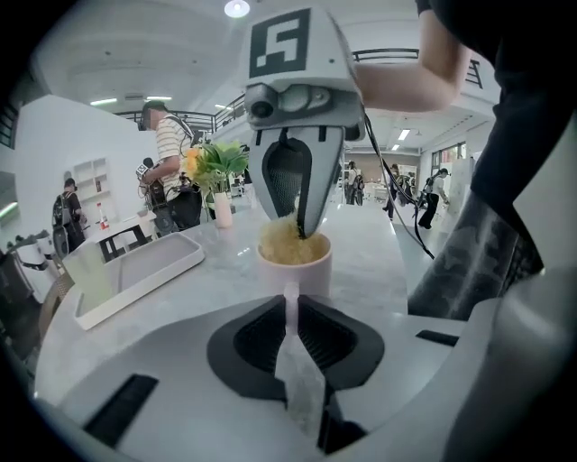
- the spot at (199, 255) vs the spot at (332, 163) closest: the spot at (332, 163)
- which nearer the spot at (275, 338) or the spot at (389, 300): the spot at (275, 338)
- camera range to the spot at (333, 208): 64.8 centimeters
